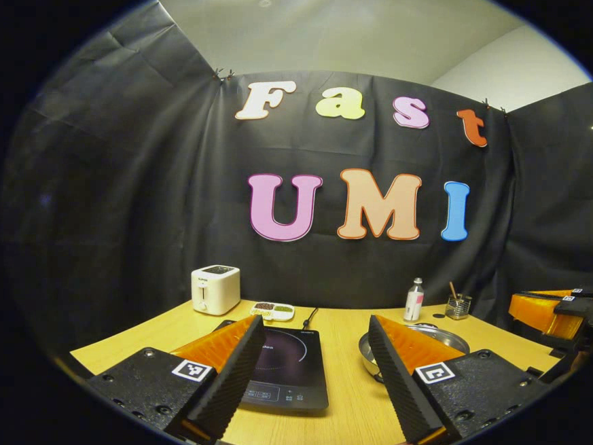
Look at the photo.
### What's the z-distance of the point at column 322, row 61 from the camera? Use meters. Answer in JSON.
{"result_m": 1.22}

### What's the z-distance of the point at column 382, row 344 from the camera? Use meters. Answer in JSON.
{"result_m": 0.10}

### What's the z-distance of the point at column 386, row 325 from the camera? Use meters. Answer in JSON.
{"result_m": 0.12}

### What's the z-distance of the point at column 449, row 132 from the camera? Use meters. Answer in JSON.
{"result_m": 0.77}

